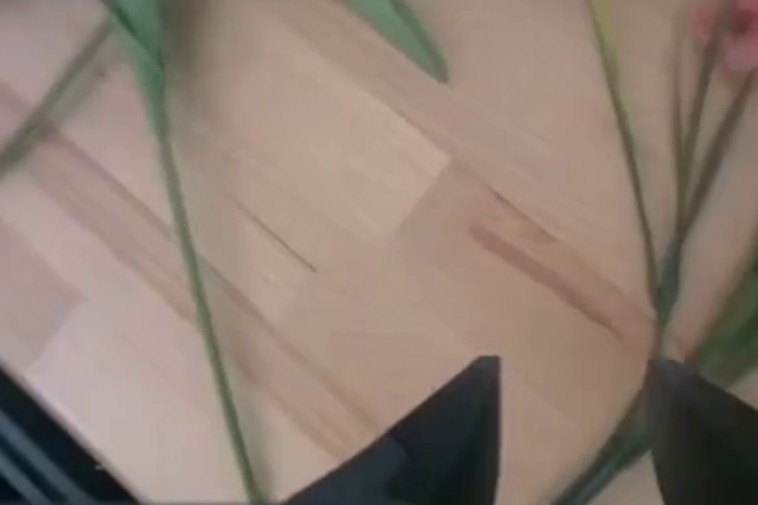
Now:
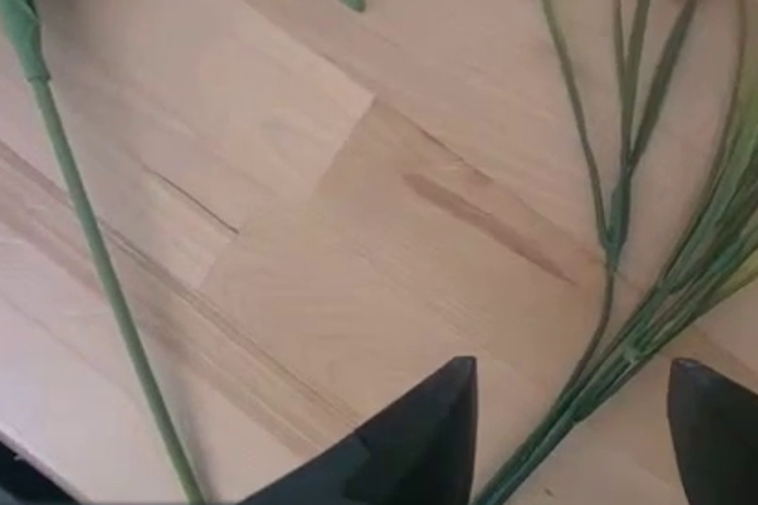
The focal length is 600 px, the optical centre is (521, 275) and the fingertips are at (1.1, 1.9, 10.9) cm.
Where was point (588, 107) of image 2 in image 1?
[645, 177]
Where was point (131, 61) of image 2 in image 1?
[238, 117]
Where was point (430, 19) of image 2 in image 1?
[505, 92]
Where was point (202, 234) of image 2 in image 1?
[285, 271]
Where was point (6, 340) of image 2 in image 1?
[103, 357]
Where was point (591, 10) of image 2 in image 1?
[653, 92]
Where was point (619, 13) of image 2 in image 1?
[678, 96]
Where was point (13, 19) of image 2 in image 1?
[145, 78]
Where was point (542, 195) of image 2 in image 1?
[599, 254]
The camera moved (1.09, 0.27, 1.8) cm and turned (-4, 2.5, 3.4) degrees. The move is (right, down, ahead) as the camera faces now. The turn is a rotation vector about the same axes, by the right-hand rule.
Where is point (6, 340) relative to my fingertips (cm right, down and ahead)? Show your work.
In image 1: (103, 357)
Lens distortion: small
With the camera's turn undone = (103, 357) rotated by (4, -2.5, -3.4) degrees = (71, 343)
Shift in x = 71 - 6 = 65 px
Pixels from centre = 71 - 521 = -450 px
Depth = (focal length × move right - pixels from centre × move ahead) / shift = (600 × 1.09 - (-450) × 1.8) / 65 = (654 - (-810)) / 65 = 1464 / 65 = 22.5 cm
Right of the camera ≈ -19.6 cm
Down from the camera ≈ 2.5 cm
From the fingertips = (right, down, depth) - fingertips = (-19.6, 2.5, 22.5) - (1.1, 1.9, 10.9) = (-20.7, 0.6, 11.6) cm
Between the fingers? no
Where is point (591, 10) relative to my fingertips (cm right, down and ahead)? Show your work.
In image 1: (653, 92)
Lens distortion: small
With the camera's turn undone = (653, 92) rotated by (4, -2.5, -3.4) degrees = (616, 40)
Shift in y = 40 - 10 = 30 px
Pixels from centre = 40 - 275 = -235 px
Depth = (focal length × move down - pixels from centre × move ahead) / shift = (600 × 0.27 - (-235) × 1.8) / 30 = (162 - (-423)) / 30 = 585 / 30 = 19.5 cm
Right of the camera = (x - centre x) × depth / focal length = (591 - 521) × 19.5 / 600 = 2.3 cm
Down from the camera = (y - centre y) × depth / focal length = (10 - 275) × 19.5 / 600 = -8.6 cm
From the fingertips = (right, down, depth) - fingertips = (2.3, -8.6, 19.5) - (1.1, 1.9, 10.9) = (1.2, -10.5, 8.6) cm
Between the fingers? no
